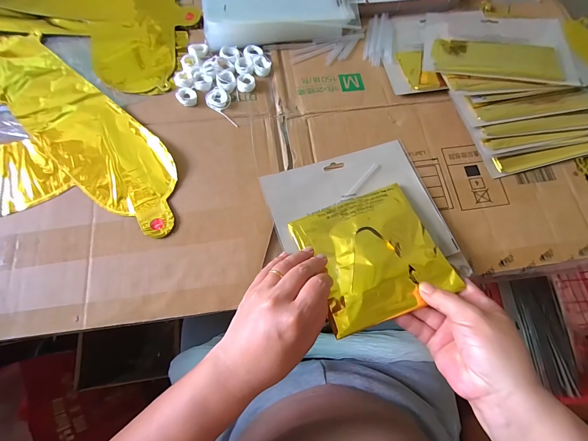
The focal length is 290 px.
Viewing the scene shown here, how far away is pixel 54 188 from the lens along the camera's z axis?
35.9cm

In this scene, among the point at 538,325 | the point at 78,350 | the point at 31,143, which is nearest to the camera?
the point at 31,143

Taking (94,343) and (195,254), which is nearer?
(195,254)

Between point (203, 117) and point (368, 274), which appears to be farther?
point (203, 117)

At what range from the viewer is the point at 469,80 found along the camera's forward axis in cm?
39.2

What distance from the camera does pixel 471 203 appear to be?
1.208 ft

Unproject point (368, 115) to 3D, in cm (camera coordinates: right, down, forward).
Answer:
(10.4, -14.7, 40.2)

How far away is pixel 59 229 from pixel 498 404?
0.47 metres

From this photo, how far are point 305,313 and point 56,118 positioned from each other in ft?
1.41

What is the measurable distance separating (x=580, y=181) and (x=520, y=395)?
0.33 meters

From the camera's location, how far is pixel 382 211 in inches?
13.25

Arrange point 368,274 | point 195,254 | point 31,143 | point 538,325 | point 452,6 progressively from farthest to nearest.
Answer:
point 538,325, point 452,6, point 31,143, point 195,254, point 368,274

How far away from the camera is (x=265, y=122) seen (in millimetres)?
396

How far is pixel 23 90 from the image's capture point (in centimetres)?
41.3

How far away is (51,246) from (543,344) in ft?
2.60

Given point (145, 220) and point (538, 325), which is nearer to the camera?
point (145, 220)

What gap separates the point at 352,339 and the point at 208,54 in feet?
1.68

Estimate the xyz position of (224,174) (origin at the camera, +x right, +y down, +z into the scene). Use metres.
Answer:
(-0.089, -0.058, 0.367)

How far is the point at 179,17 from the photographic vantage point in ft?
1.52

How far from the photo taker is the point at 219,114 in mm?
398

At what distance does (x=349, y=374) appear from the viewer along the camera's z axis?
39.9 centimetres

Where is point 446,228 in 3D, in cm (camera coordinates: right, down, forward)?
(18.0, 1.0, 33.9)

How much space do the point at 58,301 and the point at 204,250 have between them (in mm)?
162
